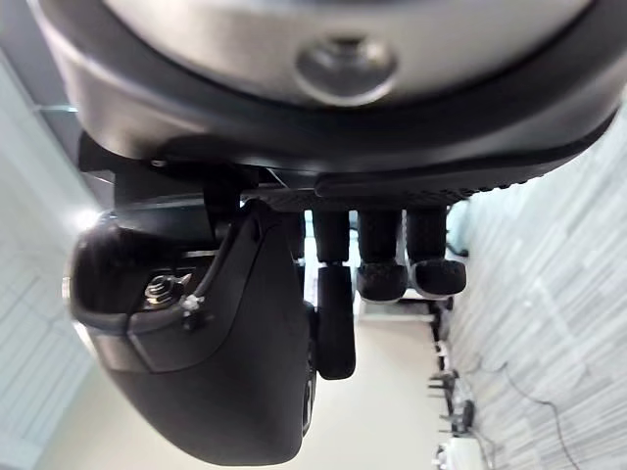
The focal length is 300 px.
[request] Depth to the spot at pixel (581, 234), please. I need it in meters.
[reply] About 1.027 m.
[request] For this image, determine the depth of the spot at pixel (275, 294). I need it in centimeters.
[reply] 6.6 cm from the camera.
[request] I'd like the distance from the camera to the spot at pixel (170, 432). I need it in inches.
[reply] The camera is 2.3 in from the spot at pixel (170, 432).
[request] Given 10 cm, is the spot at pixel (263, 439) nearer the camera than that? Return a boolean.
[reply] True
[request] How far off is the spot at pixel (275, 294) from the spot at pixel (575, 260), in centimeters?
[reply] approx 135.2 cm
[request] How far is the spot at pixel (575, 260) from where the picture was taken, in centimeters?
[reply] It's 105.1 cm away.
